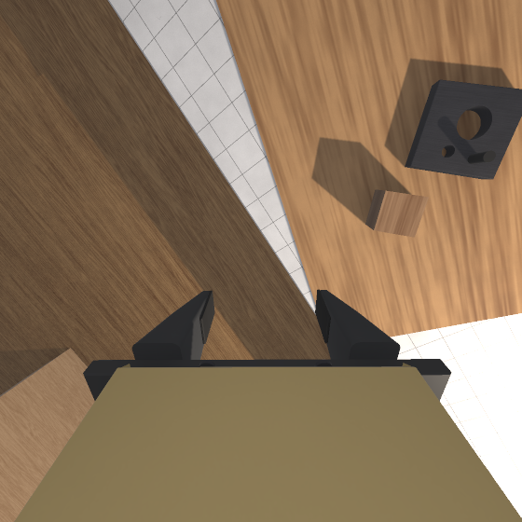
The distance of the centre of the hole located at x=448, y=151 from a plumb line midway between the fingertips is 168mm.
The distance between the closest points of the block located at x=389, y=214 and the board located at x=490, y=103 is 26mm.
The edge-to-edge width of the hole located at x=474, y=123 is 28mm.
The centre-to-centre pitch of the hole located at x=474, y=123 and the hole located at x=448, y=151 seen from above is 28mm.
